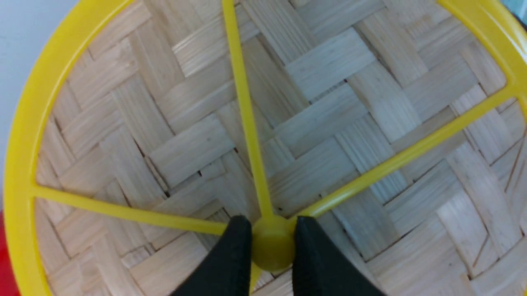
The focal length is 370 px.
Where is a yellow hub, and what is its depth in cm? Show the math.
Position in the image: (273, 239)
Opposite edges: (273, 216), (273, 271)
Apparent size = 271 - 216 = 55 px
Actual size ≈ 1.7 cm
Depth = focal length * actual size / apparent size = 370 * 1.7 / 55 = 11.4 cm
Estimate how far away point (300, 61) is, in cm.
12.5
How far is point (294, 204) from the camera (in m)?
0.124
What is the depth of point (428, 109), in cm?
12.3
